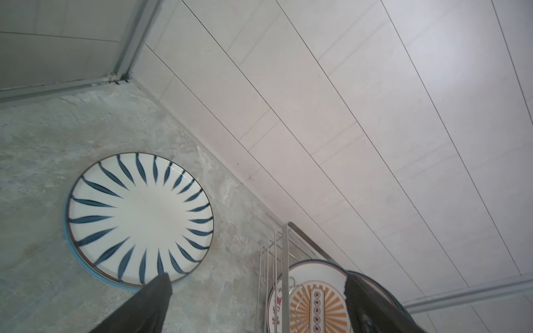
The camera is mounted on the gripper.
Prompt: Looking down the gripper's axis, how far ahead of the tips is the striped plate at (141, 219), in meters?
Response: 0.162 meters

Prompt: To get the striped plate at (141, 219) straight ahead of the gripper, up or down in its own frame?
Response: down

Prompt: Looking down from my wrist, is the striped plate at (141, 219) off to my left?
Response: yes

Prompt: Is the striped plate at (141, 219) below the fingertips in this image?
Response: no

